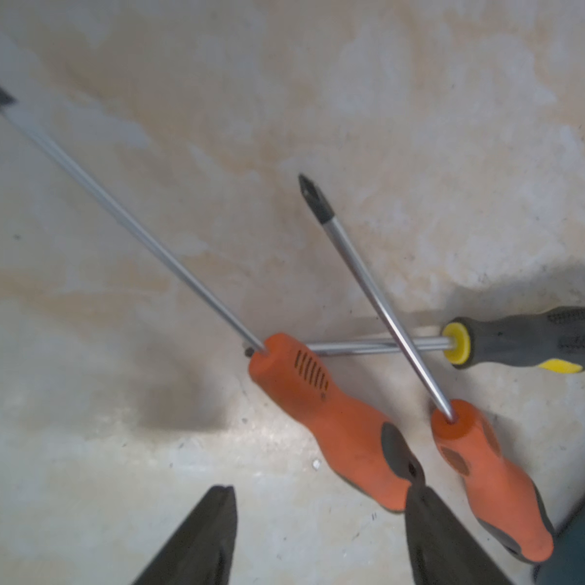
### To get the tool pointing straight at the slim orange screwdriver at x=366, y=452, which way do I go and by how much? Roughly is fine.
18mm to the right and 4mm up, roughly.

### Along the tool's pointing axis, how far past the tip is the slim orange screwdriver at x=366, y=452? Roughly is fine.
About 10mm.

